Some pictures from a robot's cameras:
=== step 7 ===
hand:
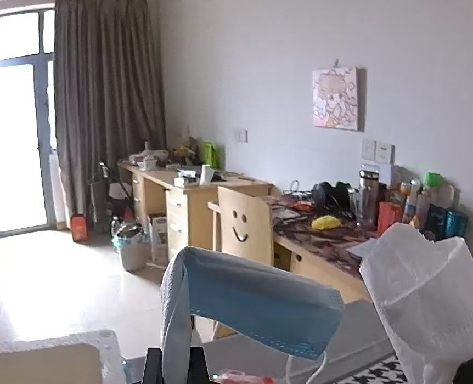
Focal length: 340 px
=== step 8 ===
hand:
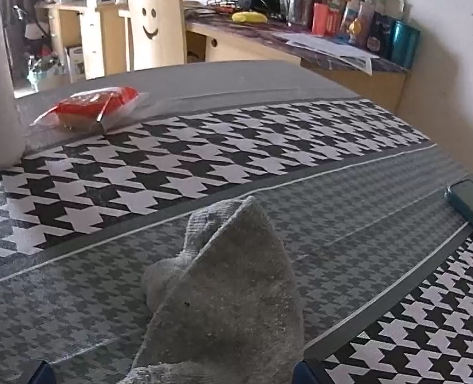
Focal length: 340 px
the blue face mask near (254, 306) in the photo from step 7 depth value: 0.13 m
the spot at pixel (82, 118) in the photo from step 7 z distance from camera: 3.27 m
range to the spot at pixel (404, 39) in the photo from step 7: 1.16 m
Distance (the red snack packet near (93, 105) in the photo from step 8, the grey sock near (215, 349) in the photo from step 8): 0.23 m
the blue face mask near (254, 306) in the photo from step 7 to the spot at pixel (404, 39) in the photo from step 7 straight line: 1.42 m
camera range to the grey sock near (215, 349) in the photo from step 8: 0.11 m
